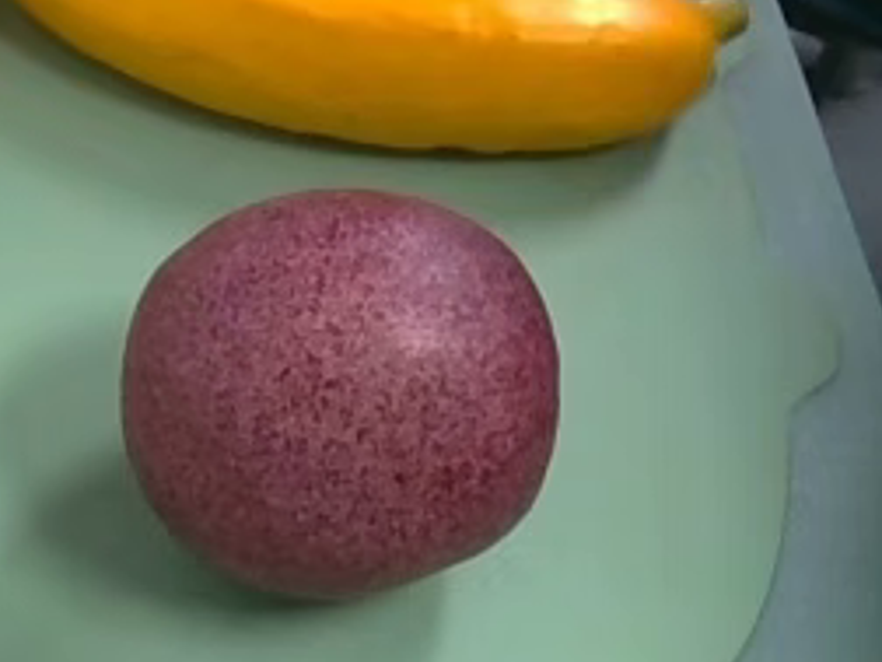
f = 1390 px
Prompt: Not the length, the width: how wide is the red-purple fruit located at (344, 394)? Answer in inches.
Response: 2

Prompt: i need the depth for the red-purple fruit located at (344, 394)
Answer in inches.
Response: 7

